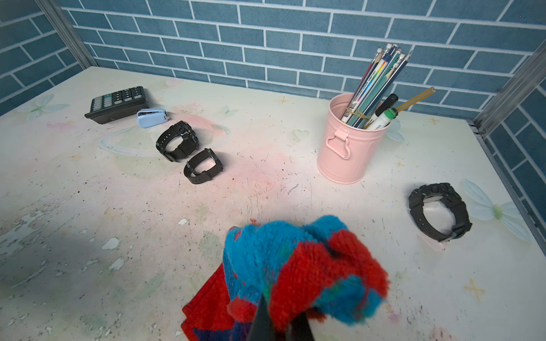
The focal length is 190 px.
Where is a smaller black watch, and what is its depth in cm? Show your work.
Location: (435, 192)
Endpoints: (414, 220), (465, 203)
Size in pixels = sqrt((465 - 414)^2 + (220 - 203)^2) = 54 px
Physical size: about 8.3 cm
Depth = focal length * physical size / size in pixels = 190 * 8.3 / 54 = 29.2 cm
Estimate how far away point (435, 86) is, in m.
0.482
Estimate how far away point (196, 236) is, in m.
0.294
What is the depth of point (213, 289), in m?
0.241
